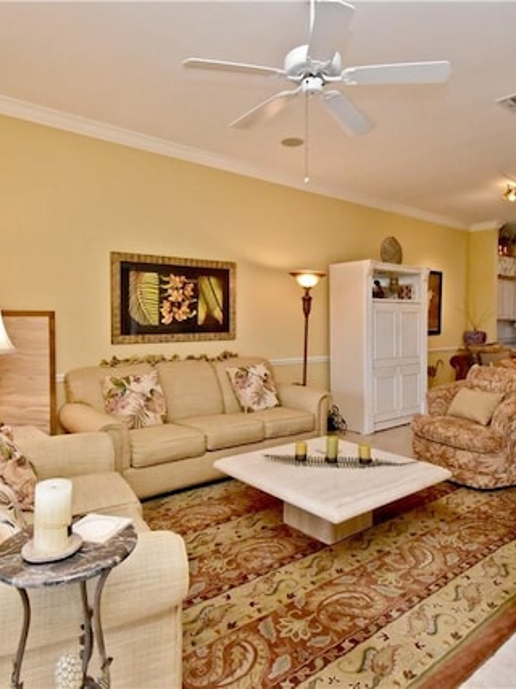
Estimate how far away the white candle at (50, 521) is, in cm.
110.6
